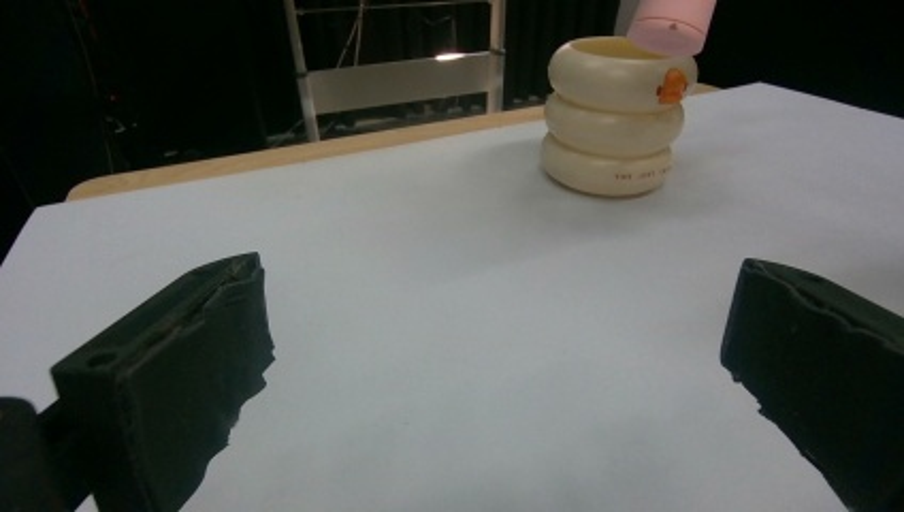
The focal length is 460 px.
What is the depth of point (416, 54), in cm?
186.0
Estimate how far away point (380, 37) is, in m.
1.788
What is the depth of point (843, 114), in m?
0.499
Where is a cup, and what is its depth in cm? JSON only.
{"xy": [612, 114], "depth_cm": 31.7}
